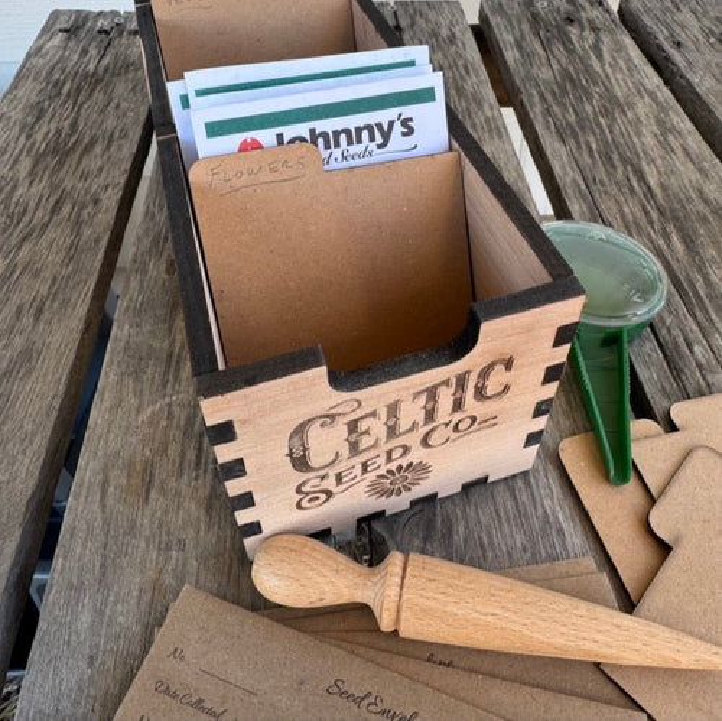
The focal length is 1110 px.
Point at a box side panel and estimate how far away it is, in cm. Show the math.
Location: (389, 429)
Edge pixels: (224, 484), (562, 369)
Apparent size = sqrt((562 - 224)^2 + (484 - 369)^2) = 357 px
Actual size ≈ 12.4 cm
Depth = focal length * actual size / apparent size = 1110 * 12.4 / 357 = 38.6 cm
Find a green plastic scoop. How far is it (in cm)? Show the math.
Location: (608, 325)
Edge pixels: (605, 227), (617, 484)
Apparent size = sqrt((617 - 605)^2 + (484 - 227)^2) = 257 px
Actual size ≈ 11.1 cm
Depth = focal length * actual size / apparent size = 1110 * 11.1 / 257 = 47.9 cm
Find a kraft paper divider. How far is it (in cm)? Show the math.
Location: (334, 253)
Edge pixels: (201, 236), (470, 270)
Apparent size = sqrt((470 - 201)^2 + (270 - 236)^2) = 271 px
Actual size ≈ 11.2 cm
Depth = focal length * actual size / apparent size = 1110 * 11.2 / 271 = 45.9 cm
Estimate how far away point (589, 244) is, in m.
0.513
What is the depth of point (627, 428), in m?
0.440
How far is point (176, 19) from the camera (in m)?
0.555
